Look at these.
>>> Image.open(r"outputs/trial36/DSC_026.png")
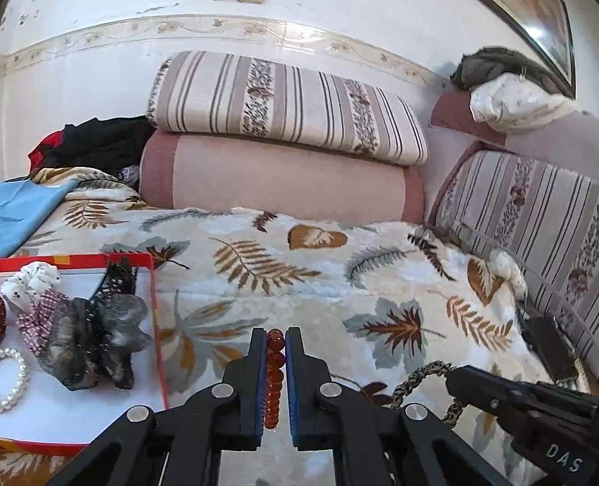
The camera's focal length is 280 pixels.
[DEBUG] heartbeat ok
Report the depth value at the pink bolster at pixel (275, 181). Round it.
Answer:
Close to 66 centimetres.
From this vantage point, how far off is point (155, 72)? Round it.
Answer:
70 centimetres from the camera.
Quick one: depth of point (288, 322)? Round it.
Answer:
32 centimetres from the camera.
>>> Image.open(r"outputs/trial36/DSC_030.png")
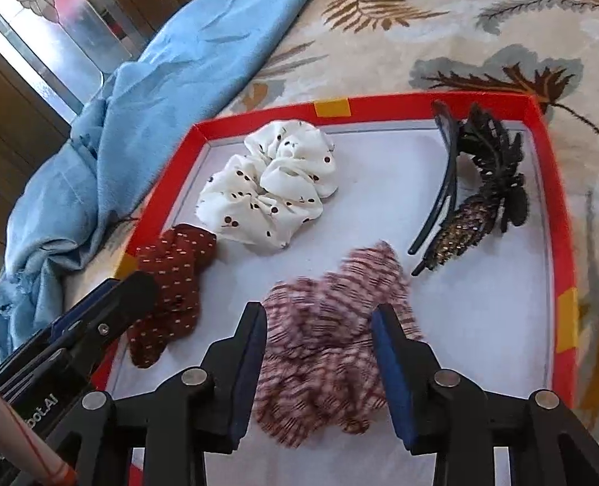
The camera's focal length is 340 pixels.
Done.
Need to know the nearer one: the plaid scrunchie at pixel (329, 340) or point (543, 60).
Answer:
Closer: the plaid scrunchie at pixel (329, 340)
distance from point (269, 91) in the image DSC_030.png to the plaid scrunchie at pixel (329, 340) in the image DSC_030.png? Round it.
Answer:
That's roughly 26 centimetres.
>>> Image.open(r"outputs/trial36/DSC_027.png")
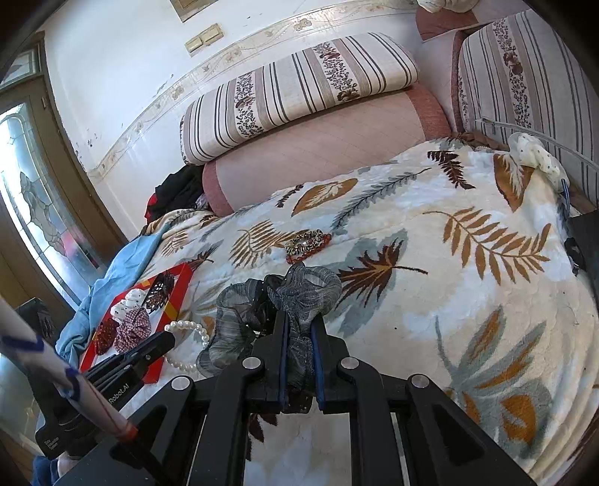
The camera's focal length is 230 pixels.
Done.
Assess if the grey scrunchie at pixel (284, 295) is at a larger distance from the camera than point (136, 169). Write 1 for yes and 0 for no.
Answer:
0
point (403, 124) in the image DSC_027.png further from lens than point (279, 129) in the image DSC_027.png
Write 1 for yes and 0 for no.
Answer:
0
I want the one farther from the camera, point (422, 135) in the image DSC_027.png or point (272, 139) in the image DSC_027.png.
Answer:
point (272, 139) in the image DSC_027.png
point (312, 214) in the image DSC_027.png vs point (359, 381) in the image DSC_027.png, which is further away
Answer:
Point (312, 214) in the image DSC_027.png, I'd say.
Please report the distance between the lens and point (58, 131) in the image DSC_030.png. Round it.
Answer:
Around 74 centimetres.
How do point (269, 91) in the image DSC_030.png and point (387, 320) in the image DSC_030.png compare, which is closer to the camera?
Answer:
Point (387, 320) in the image DSC_030.png.
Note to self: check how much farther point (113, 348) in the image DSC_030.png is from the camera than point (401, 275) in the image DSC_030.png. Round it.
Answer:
Point (113, 348) in the image DSC_030.png is farther by 7 centimetres.
